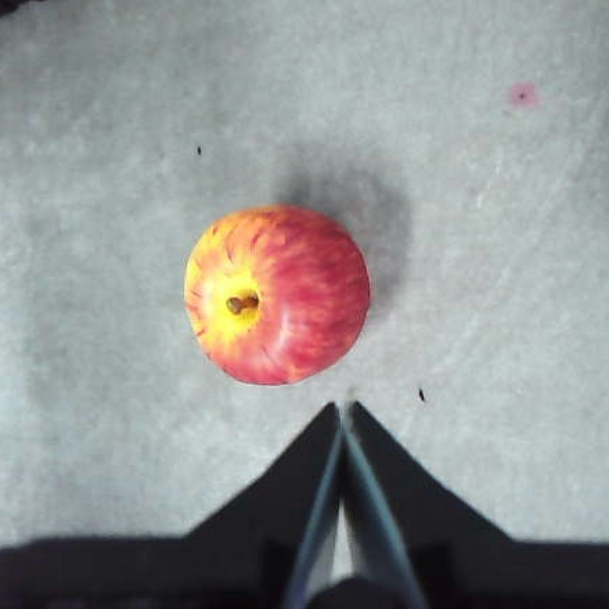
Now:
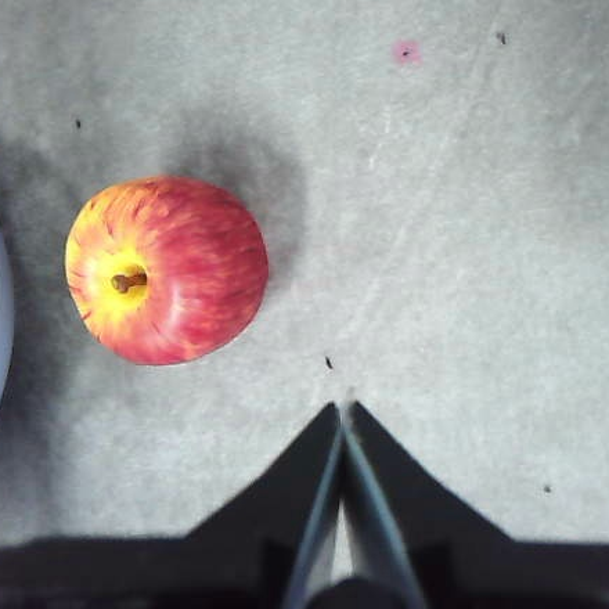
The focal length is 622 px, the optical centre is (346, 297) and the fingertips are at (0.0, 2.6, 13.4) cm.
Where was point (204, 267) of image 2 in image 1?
[314, 295]
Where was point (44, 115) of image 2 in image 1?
[169, 140]
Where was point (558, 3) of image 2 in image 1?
out of view
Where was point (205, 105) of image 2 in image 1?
[319, 139]
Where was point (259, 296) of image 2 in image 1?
[360, 325]
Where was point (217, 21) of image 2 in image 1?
[338, 59]
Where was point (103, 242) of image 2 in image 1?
[222, 266]
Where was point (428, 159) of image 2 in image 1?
[538, 201]
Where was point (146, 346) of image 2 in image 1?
[252, 366]
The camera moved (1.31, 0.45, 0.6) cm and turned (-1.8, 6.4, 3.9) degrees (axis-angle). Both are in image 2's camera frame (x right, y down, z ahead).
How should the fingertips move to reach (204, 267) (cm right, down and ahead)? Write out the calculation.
Match in image 1: (314, 295)
Lens distortion: small
Corrected for the turn = (314, 295) rotated by (1.8, -6.4, -3.9) degrees = (243, 280)
Parallax in x = 243 - 204 = 39 px
Pixels from centre = 243 - 346 = -103 px
Depth = (focal length * move right - pixels from centre * move ahead) / parallax = (622 * 1.31 - (-103) * 0.6) / 39 = (814.82 - (-61.8)) / 39 = 876.62 / 39 = 22.5 cm
Right of the camera = (x - centre x) * depth / focal length = (204 - 346) * 22.5 / 622 = -5.1 cm
Down from the camera = (y - centre y) * depth / focal length = (267 - 297) * 22.5 / 622 = -1.1 cm
Offset = (right, down, depth) - fingertips = (-5.1, -1.1, 22.5) - (0.0, 2.6, 13.4) = (-5.1, -3.7, 9.1) cm
Between the fingers? no
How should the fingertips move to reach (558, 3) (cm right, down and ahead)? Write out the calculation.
Match in image 1: out of view, so can't triangulate
Depth ≈ 23.8 cm
Right of the camera = (x - centre x) * depth / focal length = (558 - 346) * 23.8 / 622 = 8.1 cm
Down from the camera = (y - centre y) * depth / focal length = (3 - 297) * 23.8 / 622 = -11.2 cm
Offset = (right, down, depth) - fingertips = (8.1, -11.2, 23.8) - (0.0, 2.6, 13.4) = (8.1, -13.8, 10.4) cm
Between the fingers? no
